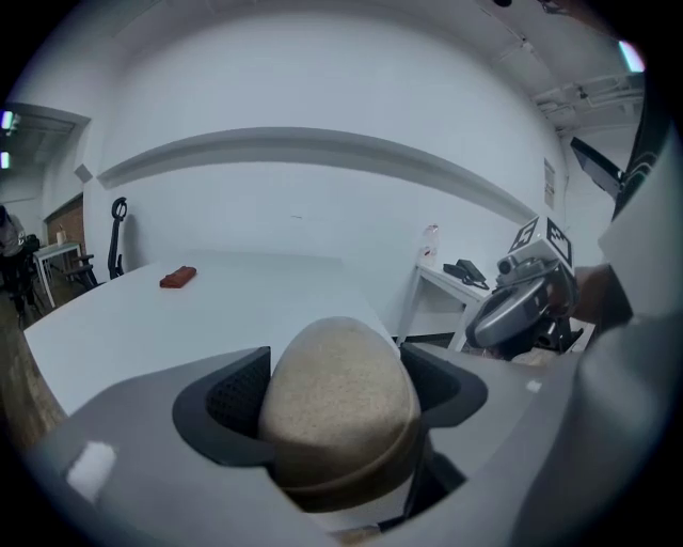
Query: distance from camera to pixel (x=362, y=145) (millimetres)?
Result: 786 mm.
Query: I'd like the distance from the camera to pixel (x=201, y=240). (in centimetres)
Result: Its depth is about 85.9 cm.
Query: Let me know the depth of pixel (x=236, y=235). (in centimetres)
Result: The camera is 88.5 cm from pixel (x=236, y=235).
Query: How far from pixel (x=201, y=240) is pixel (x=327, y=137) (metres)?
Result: About 1.012 m, straight-line.
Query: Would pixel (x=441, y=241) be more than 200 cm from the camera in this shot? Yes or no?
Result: no
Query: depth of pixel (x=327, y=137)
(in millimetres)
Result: Approximately 729 mm.
